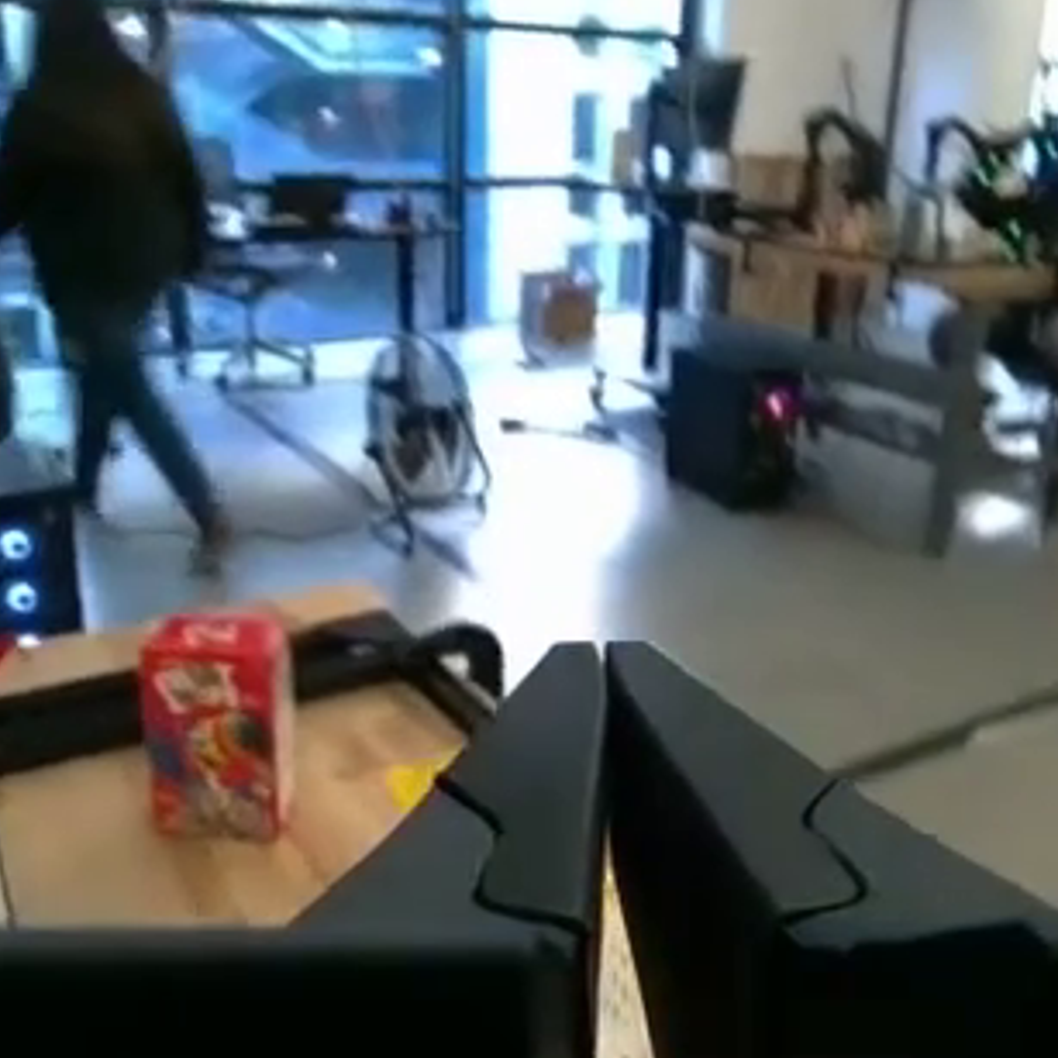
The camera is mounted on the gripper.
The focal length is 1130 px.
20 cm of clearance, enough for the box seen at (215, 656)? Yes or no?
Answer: yes
